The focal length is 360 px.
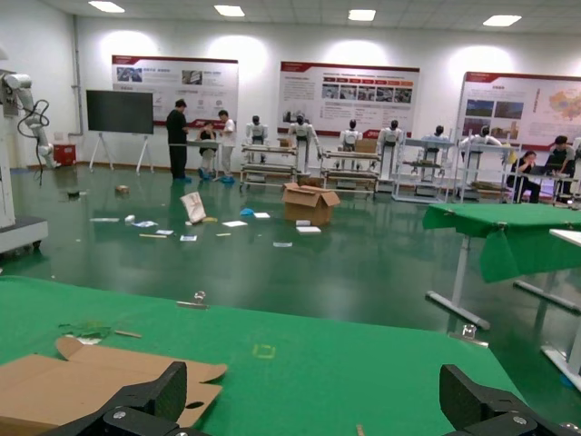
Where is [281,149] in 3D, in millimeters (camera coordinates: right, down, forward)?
(-176, -1181, 5936)

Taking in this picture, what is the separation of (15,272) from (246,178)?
4062 millimetres

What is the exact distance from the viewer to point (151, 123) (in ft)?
21.672

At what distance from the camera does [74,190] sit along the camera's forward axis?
5.257 metres

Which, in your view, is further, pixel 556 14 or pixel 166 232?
pixel 556 14

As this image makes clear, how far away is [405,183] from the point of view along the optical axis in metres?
6.343

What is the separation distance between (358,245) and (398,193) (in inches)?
115.94

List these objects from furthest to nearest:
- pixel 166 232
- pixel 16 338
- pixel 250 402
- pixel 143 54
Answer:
pixel 143 54, pixel 166 232, pixel 16 338, pixel 250 402

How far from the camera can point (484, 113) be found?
20.029 ft

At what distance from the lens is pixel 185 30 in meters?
6.359

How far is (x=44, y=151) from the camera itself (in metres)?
2.748

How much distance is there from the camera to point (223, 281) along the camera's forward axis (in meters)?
2.831

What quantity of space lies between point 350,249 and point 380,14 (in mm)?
4170

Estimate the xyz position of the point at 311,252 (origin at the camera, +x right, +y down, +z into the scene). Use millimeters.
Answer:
(191, 321, 3526)

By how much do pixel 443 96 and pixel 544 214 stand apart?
4.629 m

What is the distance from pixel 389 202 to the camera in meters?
5.887

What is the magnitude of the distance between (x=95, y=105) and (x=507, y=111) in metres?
7.413

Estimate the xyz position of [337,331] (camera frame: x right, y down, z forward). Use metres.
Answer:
(0.092, 0.230, 0.733)

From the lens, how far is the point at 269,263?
3.201 m

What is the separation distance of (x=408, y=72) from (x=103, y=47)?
5569 millimetres

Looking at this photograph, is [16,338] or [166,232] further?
[166,232]

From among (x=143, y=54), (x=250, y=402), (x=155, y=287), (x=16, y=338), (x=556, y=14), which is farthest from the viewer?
(x=143, y=54)
